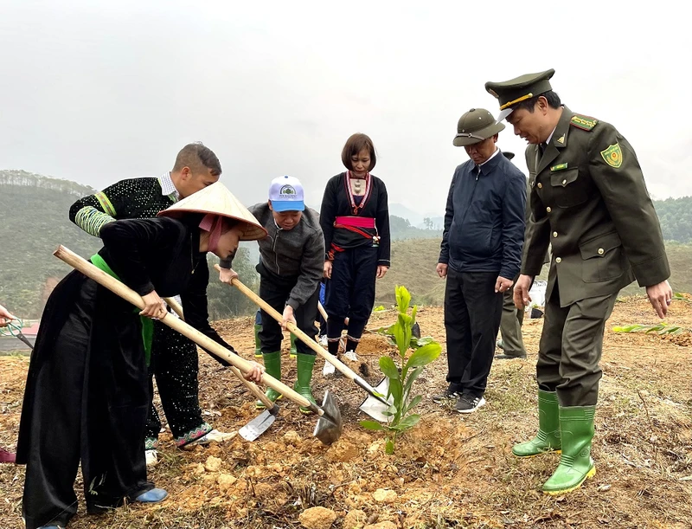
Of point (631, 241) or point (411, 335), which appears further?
point (411, 335)

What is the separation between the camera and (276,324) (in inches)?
157

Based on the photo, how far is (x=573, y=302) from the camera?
2.56 m

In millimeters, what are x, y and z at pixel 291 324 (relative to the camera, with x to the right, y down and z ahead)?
(-383, 416, 3629)

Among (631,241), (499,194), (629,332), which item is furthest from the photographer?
(629,332)

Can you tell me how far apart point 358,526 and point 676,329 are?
6699 mm

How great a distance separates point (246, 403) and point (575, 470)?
2.49 metres

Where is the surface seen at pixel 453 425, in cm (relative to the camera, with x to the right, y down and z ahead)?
(73, 109, 354)

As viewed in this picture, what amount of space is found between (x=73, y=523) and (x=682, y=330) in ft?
25.5

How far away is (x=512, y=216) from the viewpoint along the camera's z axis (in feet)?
11.9

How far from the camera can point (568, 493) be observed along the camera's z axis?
248 cm

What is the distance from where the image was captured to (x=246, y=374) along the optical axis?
283 centimetres

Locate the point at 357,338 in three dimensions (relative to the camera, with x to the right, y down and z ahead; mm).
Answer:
(110, 693, 4910)

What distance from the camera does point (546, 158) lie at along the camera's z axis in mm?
2623

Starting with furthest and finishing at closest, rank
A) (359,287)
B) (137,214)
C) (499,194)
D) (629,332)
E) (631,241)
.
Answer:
(629,332) → (359,287) → (499,194) → (137,214) → (631,241)

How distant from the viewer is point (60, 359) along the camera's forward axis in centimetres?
236

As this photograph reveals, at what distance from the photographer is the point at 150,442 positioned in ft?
10.4

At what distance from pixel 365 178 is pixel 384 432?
7.06 feet

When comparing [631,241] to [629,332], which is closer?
[631,241]

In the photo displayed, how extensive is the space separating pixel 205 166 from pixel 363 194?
72.3 inches

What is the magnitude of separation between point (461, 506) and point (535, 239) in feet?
4.97

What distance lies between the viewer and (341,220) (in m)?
4.55
